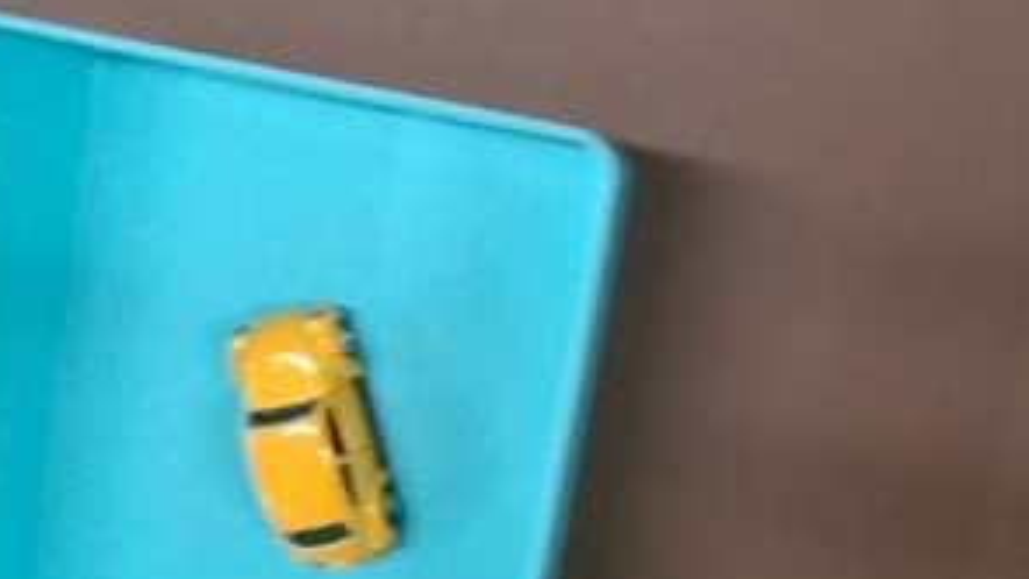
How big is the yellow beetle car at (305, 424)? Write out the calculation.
Physical size ≈ 10.3 cm
Opposite edges: (275, 311), (342, 564)
Size in the image = √((342 - 275)² + (564 - 311)²) = 262 px
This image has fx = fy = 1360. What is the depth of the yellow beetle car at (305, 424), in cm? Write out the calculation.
Depth = focal length · physical size / size in the image = 1360 · 10.3 / 262 = 53.5 cm
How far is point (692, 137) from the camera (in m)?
0.524
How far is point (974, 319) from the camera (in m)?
0.523
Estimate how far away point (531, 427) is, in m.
0.547
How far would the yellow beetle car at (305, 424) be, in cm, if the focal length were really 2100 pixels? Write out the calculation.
Depth = focal length · physical size / size in the image = 2100 · 10.3 / 262 = 82.6 cm
